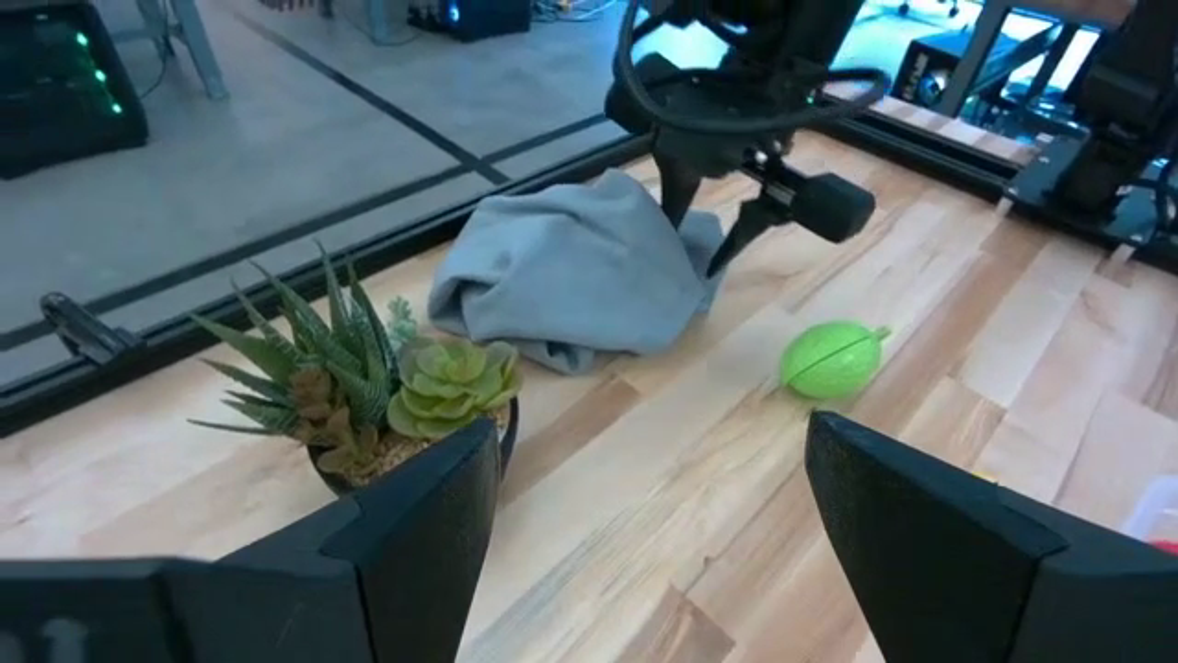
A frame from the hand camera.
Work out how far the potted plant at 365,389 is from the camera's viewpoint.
Approx. 26.4 centimeters.
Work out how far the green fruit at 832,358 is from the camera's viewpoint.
Approx. 38.0 centimeters.
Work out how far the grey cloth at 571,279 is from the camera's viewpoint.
Approx. 39.3 centimeters.
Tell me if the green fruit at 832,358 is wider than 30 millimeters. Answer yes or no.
Yes.
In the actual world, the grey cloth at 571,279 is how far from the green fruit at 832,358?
Approx. 17.5 centimeters.
